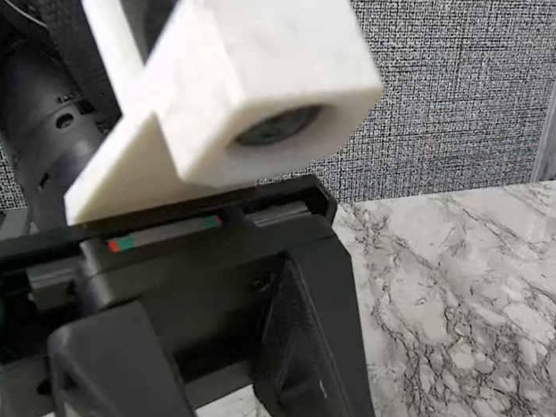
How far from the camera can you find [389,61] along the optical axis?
709mm

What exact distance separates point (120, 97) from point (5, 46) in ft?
0.41

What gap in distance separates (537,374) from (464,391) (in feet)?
0.24

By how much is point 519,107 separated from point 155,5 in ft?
2.61

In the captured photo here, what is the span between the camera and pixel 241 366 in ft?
0.60

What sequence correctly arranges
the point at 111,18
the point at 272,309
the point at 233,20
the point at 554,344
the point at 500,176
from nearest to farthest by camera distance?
the point at 233,20 → the point at 111,18 → the point at 272,309 → the point at 554,344 → the point at 500,176

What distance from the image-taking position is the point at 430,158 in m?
0.79

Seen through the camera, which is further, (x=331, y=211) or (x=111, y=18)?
(x=331, y=211)

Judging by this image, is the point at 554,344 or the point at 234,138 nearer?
the point at 234,138

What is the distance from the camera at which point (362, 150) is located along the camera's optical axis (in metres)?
0.76

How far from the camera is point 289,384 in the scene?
6.66 inches

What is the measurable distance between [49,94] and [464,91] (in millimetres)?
660

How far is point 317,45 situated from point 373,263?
0.51 meters

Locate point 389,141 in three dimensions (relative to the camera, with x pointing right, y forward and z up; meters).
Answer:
(0.166, 0.763, 0.090)

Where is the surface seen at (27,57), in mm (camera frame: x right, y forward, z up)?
(-85, 213, 48)

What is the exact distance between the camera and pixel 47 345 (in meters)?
0.13

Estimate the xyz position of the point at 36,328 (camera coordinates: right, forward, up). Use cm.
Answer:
(-5.9, 14.6, -2.9)

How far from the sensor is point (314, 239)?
0.530 feet

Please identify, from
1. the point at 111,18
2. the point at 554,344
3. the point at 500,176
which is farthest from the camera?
the point at 500,176

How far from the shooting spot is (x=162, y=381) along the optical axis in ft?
0.42

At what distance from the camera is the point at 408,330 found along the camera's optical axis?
0.49 metres

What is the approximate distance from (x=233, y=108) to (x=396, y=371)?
41.2cm

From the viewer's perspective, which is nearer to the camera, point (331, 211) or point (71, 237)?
point (71, 237)
